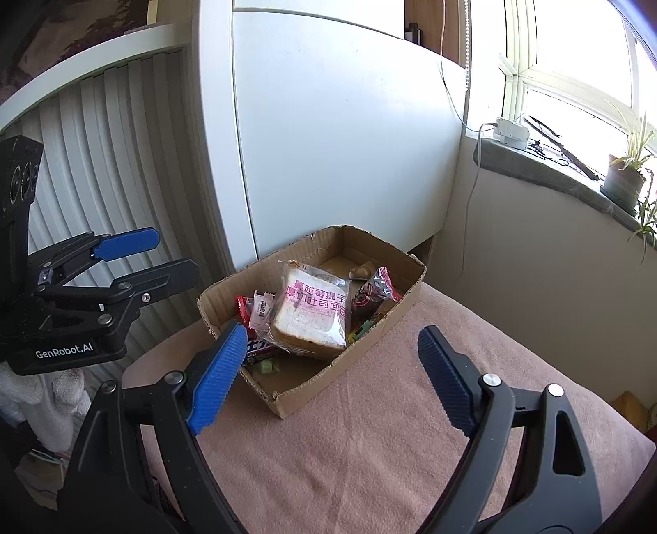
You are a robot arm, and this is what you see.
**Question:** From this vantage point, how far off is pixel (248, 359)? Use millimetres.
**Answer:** 250

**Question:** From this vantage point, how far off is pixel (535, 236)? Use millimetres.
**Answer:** 503

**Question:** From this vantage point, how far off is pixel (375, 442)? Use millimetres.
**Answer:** 195

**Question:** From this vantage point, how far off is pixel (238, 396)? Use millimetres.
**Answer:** 232

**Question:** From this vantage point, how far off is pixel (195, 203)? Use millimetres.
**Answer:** 367

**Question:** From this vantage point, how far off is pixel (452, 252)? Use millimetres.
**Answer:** 742

